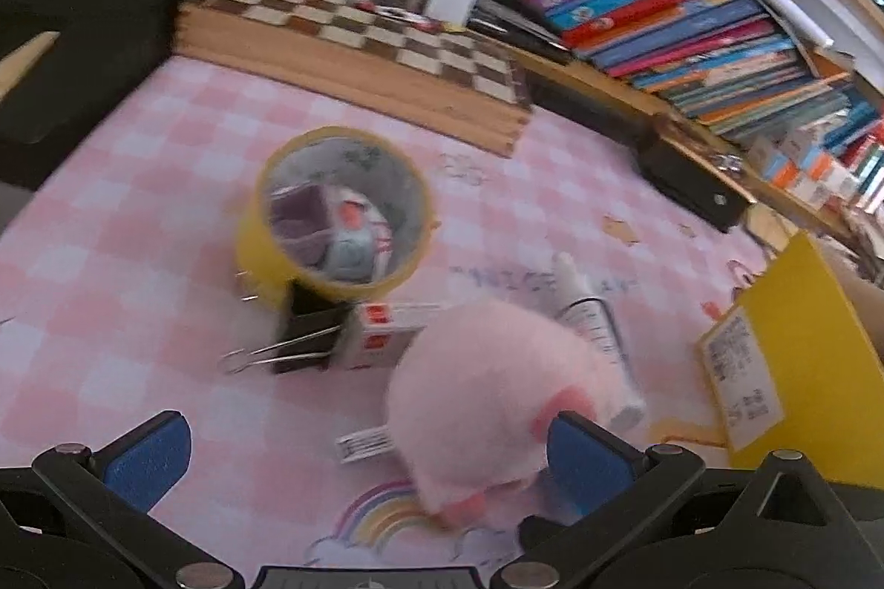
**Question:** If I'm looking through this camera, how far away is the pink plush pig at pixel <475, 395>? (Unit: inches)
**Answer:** 7.2 in

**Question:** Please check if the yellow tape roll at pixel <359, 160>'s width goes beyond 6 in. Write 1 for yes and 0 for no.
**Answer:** 0

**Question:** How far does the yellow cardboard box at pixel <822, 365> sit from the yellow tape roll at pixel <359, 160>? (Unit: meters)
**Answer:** 0.284 m

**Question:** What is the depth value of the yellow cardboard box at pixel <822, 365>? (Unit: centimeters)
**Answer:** 23.1 cm

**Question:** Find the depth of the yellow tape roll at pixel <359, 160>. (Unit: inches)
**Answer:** 10.8 in

